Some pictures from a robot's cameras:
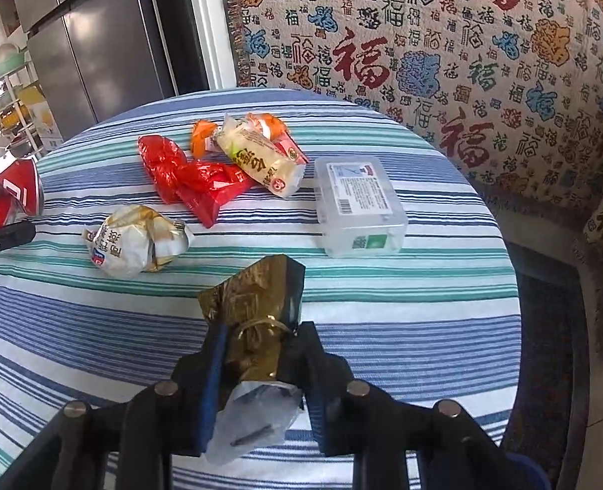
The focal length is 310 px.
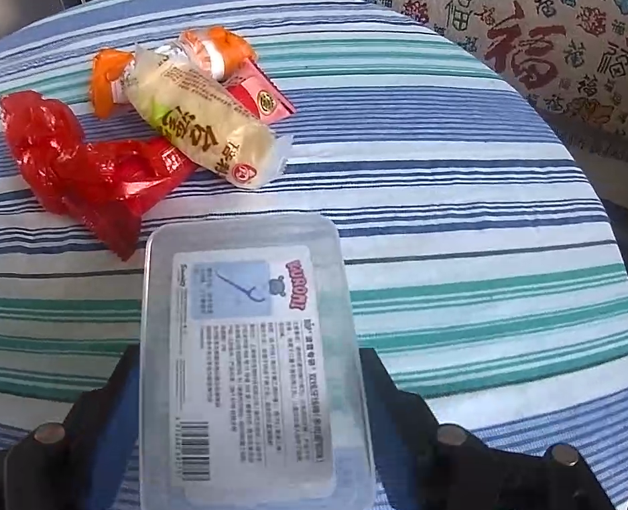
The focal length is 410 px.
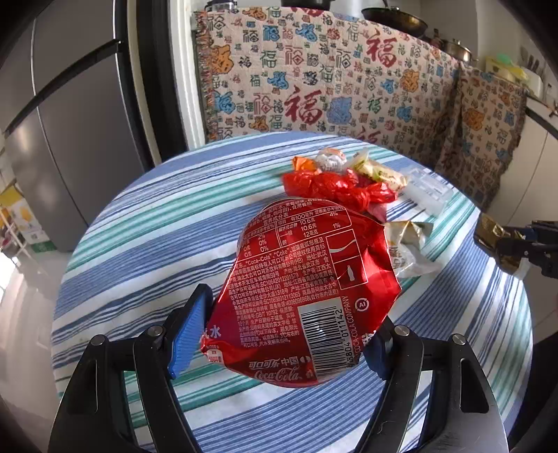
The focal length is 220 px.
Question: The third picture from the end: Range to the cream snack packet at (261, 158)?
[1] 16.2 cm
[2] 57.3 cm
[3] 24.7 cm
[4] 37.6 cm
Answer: [3]

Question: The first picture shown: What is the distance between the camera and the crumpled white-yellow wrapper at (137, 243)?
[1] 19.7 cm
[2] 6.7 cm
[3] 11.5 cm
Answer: [1]

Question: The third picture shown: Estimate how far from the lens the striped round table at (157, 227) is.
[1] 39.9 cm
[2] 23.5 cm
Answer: [2]

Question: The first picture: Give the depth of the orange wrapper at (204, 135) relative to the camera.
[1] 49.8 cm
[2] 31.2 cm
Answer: [2]

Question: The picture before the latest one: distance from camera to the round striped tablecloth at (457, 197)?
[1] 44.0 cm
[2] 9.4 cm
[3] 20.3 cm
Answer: [3]

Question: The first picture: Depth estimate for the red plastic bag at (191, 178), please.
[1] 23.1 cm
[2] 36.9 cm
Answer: [1]

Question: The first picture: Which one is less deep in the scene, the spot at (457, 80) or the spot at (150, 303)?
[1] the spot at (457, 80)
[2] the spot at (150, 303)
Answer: [2]

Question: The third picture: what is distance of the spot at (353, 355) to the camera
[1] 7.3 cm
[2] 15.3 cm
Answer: [1]

